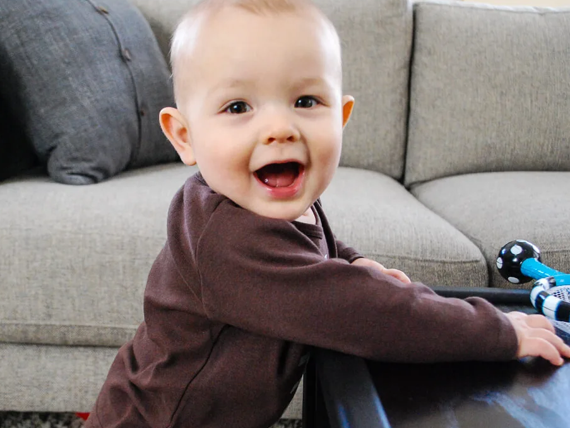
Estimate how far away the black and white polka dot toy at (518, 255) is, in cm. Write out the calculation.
Endpoints: (496, 258), (539, 258)
Actual size ≈ 5.3 cm
Size in pixels = 539 − 496 = 43 px
Focal length ≈ 620 px
Distance = focal length × actual size ÷ size in pixels = 620 × 5.3 ÷ 43 = 76.4 cm
